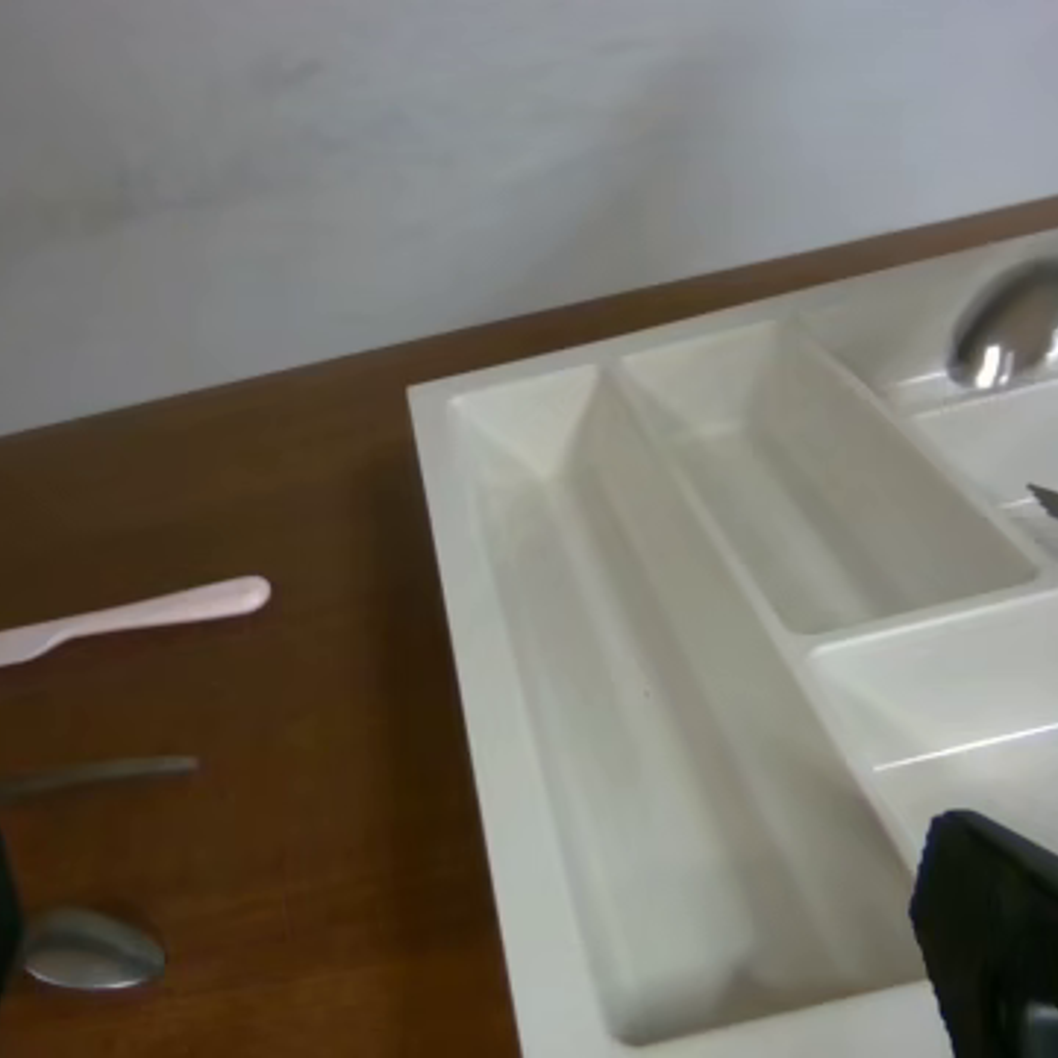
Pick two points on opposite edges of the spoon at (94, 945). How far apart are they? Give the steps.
True size ~ 2.2 cm
Endpoints: (94, 912), (94, 988)
Size in the image = 988 - 912 = 76 px
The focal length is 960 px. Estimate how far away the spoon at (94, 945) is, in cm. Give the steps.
Depth = focal length * true size / size in the image = 960 * 2.2 / 76 = 27.8 cm
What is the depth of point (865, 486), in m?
0.362
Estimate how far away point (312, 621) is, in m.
0.397
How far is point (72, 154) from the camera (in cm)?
53.4
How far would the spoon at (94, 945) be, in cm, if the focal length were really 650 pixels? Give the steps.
Depth = focal length * true size / size in the image = 650 * 2.2 / 76 = 18.8 cm
